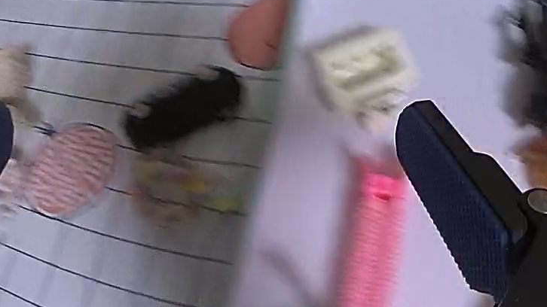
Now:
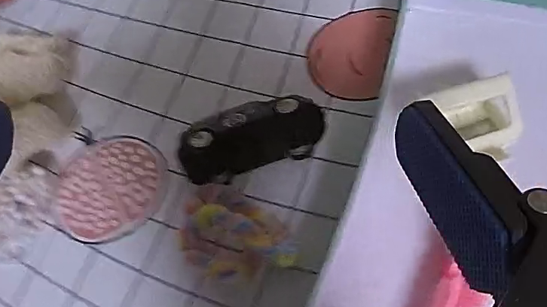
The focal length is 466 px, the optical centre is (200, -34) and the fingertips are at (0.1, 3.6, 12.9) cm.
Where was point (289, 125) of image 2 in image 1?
[213, 93]
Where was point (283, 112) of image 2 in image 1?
[206, 81]
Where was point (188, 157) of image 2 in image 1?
[134, 132]
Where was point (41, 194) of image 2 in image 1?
[15, 182]
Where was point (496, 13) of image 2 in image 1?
out of view
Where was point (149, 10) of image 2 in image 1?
[90, 19]
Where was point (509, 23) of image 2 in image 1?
out of view
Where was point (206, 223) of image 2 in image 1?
[151, 179]
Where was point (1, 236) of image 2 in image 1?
out of view
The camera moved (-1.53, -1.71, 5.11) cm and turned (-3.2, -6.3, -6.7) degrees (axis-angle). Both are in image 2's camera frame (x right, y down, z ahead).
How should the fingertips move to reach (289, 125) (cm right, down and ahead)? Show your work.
Same point in image 1: (213, 93)
Lens distortion: too large to triangulate
Depth ≈ 20.9 cm
Right of the camera ≈ 4.2 cm
Down from the camera ≈ 7.6 cm
Offset = (right, down, depth) − fingertips = (4.2, 7.6, 20.9) − (0.1, 3.6, 12.9) = (4.1, 4.0, 8.0) cm
Between the fingers? no
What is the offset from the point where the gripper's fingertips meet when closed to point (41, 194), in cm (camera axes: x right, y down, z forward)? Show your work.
Same point in image 1: (15, 182)
Lens distortion: significant, but it mostly cancels in the depth
With the camera's turn undone = (15, 182) rotated by (3.2, 6.3, 6.7) degrees = (55, 125)
Shift in y = 125 − 194 = -69 px
Pixels from centre = 125 − (-34) = 159 px
Depth = (focal length × move down − pixels from centre × move ahead) / shift = (466 × (-1.71) − 159 × 5.11) / (-69) = (-796.86 − 812.49) / (-69) = -1609.35 / (-69) = 23.3 cm
Right of the camera ≈ -9.1 cm
Down from the camera ≈ 13.1 cm
Offset = (right, down, depth) − fingertips = (-9.1, 13.1, 23.3) − (0.1, 3.6, 12.9) = (-9.2, 9.5, 10.4) cm
Between the fingers? no
